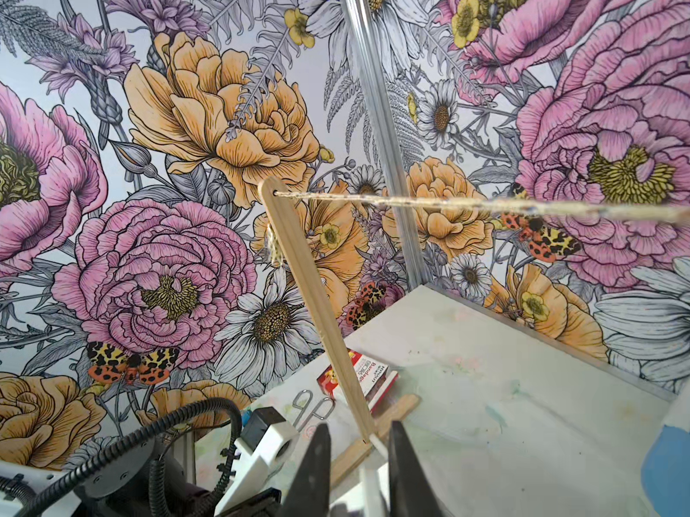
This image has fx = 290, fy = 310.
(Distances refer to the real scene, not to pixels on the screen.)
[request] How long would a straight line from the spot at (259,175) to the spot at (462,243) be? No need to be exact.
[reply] Somewhere around 496 millimeters.
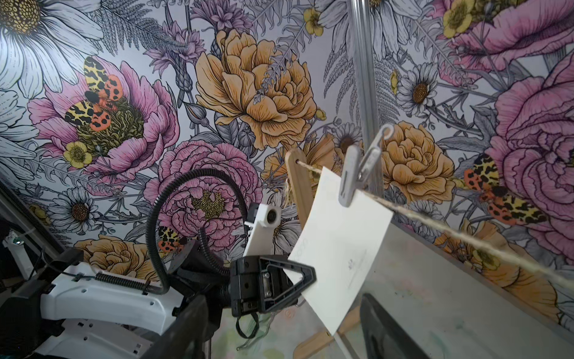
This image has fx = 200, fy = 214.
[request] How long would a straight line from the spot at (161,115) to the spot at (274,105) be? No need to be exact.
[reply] Somewhere around 305 millimeters.
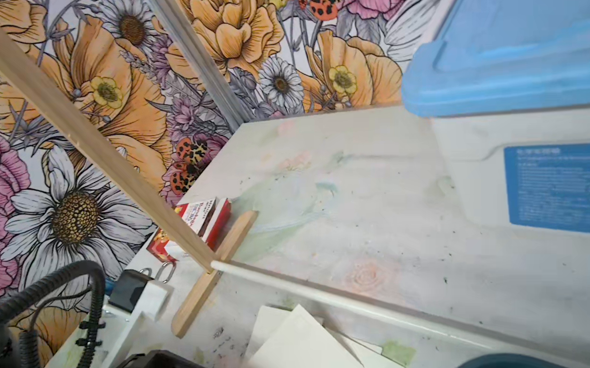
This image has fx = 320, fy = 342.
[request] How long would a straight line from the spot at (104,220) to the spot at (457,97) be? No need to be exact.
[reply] Somewhere around 696 millimeters.
